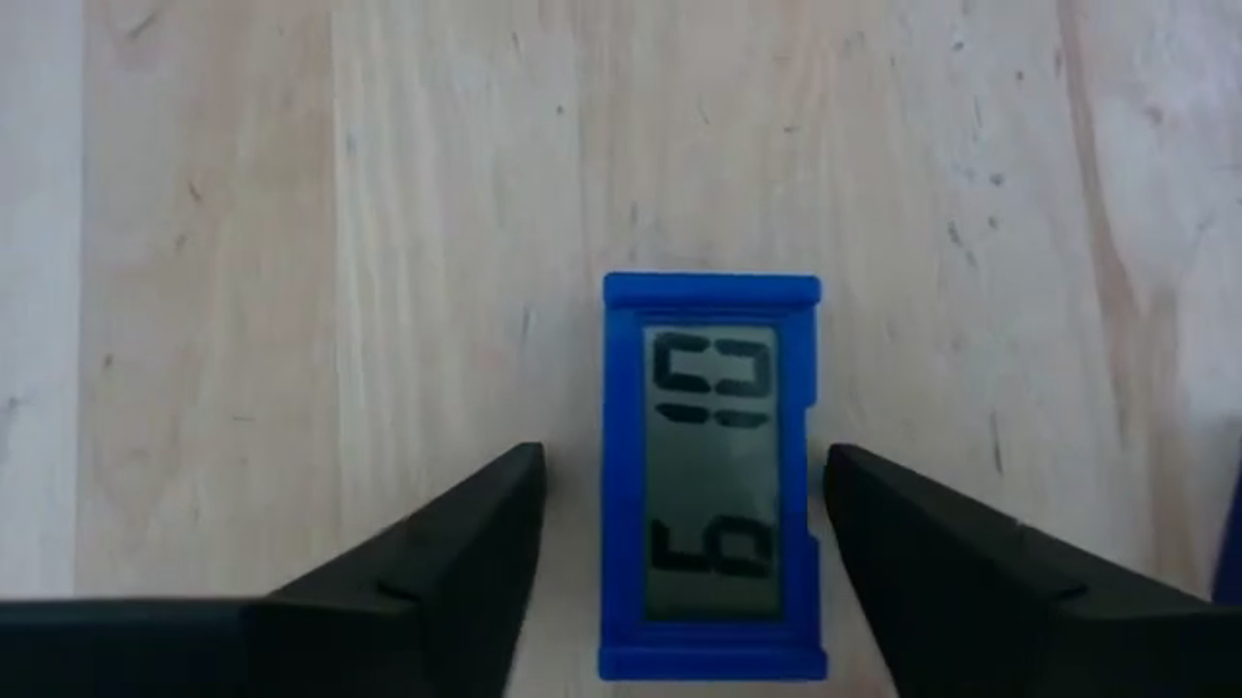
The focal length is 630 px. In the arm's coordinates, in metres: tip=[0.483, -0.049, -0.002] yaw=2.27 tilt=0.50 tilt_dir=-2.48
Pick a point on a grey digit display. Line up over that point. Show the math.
Grey digit display: pixel (713, 475)
Going straight down, the gripper lands at: (684, 464)
Gap right in the picture ≈ 0.004 m
Gap up in the picture ≈ -0.002 m
Picture right, in the arm's axes = (cos(yaw), sin(yaw)) = (cos(2.27), sin(2.27)) = (-0.644, 0.765)
Picture up, in the arm's axes = (-sin(yaw), cos(yaw)) = (-0.765, -0.644)
Move = gap right × picture right + gap up × picture up = 0.004 × (-0.644, 0.765) + (-0.002) × (-0.765, -0.644) = (-0.001, 0.004) m
Goal = tip + move = (0.483, -0.049) + (-0.001, 0.004) = (0.482, -0.045) m
Length of the move = √((-0.001)² + 0.004²) = 0.004 m
Lined up before moving (within 0.02 m)? 0.004 < 0.02, so yes
